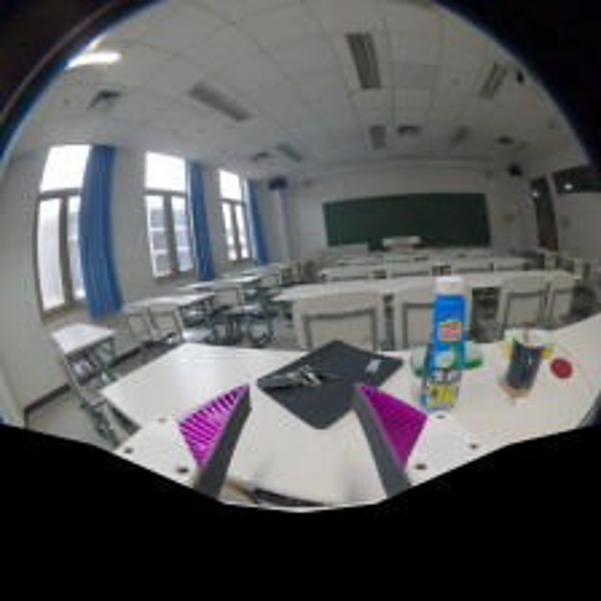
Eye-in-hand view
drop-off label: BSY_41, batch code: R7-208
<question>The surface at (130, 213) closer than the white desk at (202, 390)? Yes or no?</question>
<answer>no</answer>
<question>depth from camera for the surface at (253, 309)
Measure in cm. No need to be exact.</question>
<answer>around 259 centimetres</answer>
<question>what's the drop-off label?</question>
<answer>it's BSY_41</answer>
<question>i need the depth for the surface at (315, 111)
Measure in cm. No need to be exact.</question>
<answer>around 259 centimetres</answer>
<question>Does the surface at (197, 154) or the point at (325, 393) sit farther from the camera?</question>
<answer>the surface at (197, 154)</answer>
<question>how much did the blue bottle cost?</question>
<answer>can't tell from the photo</answer>
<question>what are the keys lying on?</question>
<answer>the keys are lying on a dark, flat mat on the desk.</answer>
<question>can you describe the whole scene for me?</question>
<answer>it's an empty classroom with rows of white desks and chairs facing a dark green board, with blue curtains by the windows on the left. in front, a gripper with purple ridged fingers reaches over a white desk holding keys on a dark mat, a blue bottle and a few other small items.</answer>
